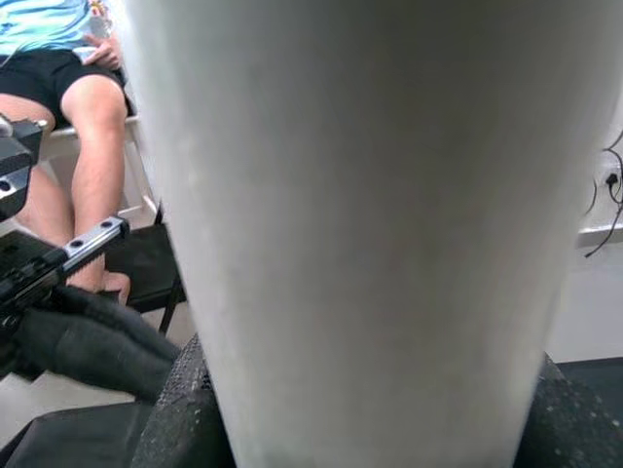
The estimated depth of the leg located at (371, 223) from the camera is 48 millimeters.
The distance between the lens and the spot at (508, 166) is 46 millimeters.
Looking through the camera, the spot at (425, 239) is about 48 millimeters away.
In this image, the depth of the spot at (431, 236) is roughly 48 millimeters.
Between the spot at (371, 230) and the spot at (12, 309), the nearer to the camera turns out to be the spot at (371, 230).
